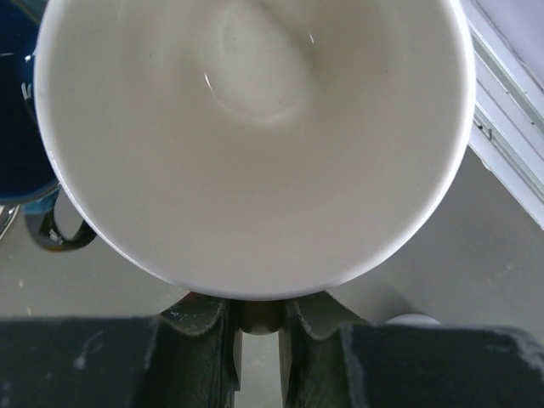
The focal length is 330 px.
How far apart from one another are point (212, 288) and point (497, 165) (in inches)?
8.73

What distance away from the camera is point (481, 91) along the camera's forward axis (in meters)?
0.20

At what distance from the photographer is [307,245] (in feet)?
0.30

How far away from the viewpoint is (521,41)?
18.6 centimetres

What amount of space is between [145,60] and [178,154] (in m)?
0.03

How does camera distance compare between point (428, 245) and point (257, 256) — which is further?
point (428, 245)

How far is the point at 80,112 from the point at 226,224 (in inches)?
1.91

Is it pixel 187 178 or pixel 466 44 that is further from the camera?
pixel 187 178

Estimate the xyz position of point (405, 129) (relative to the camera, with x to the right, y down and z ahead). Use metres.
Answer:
(0.037, -0.022, 0.093)

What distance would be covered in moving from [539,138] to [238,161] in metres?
0.21

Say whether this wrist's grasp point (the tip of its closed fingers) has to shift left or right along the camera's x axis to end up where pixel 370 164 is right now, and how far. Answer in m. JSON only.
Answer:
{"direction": "right", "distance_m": 0.033}

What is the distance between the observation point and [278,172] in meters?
0.12

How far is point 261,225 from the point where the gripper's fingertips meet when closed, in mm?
52

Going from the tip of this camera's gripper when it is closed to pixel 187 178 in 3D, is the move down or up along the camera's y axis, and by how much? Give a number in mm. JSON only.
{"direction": "up", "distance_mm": 29}

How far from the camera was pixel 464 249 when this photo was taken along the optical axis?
0.788 ft

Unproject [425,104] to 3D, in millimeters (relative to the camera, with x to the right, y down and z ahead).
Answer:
(41, -27, 88)

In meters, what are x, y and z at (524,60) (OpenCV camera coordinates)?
(0.146, -0.085, 0.191)

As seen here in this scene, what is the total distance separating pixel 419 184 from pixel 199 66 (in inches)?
3.38

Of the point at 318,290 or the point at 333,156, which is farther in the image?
the point at 333,156

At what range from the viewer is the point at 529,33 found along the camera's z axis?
0.18 meters

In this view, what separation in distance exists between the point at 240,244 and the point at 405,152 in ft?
0.17

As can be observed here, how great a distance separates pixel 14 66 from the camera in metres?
0.19

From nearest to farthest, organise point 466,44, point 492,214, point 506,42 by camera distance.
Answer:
point 466,44
point 506,42
point 492,214

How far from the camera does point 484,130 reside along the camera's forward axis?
0.21 meters

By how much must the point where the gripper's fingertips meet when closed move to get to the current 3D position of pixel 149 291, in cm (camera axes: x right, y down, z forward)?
(-9.1, 4.5, 10.7)

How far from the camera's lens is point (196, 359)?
31 mm

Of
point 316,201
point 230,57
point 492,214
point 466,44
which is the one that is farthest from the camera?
point 492,214
